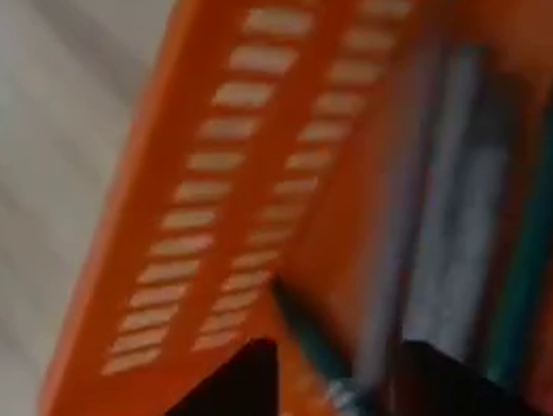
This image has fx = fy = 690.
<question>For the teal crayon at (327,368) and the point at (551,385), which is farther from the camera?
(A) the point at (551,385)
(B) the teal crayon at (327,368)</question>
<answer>(B)</answer>
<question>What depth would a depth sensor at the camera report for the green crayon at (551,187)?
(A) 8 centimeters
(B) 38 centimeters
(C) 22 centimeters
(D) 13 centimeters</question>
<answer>(D)</answer>
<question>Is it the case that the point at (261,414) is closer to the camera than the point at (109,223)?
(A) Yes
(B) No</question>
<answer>(A)</answer>
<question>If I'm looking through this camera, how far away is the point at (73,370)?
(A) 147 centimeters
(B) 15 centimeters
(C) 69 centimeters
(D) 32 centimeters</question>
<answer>(B)</answer>
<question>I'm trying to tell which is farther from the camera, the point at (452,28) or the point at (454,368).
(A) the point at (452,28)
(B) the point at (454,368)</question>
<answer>(A)</answer>
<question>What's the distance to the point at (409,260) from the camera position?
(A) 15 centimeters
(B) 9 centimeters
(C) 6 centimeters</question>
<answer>(A)</answer>
